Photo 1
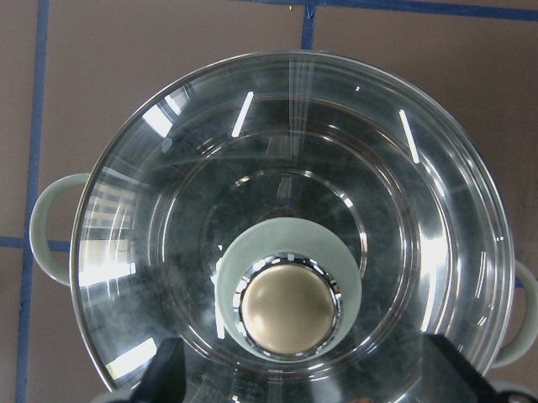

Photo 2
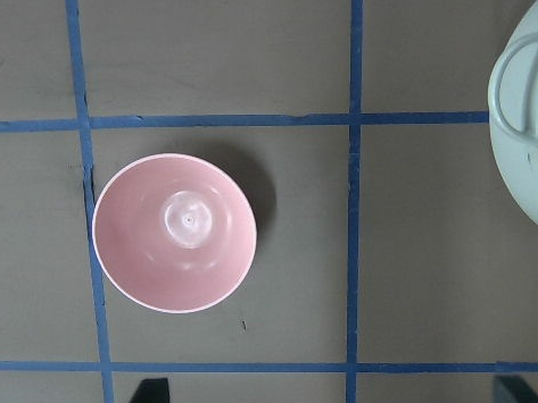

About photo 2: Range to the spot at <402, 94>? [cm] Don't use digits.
forty-five centimetres
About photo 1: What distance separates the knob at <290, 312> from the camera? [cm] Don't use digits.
fifteen centimetres
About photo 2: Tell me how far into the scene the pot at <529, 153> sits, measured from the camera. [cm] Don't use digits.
thirty-seven centimetres
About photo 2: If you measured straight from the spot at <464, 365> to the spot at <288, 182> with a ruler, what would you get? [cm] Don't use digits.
twenty-four centimetres
